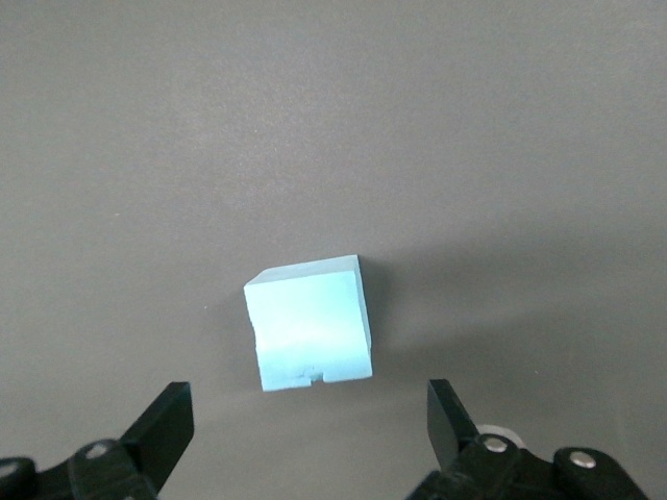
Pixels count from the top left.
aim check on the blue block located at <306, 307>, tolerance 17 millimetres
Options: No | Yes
No

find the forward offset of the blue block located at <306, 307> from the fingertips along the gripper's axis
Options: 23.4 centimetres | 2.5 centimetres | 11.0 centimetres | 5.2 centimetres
5.2 centimetres

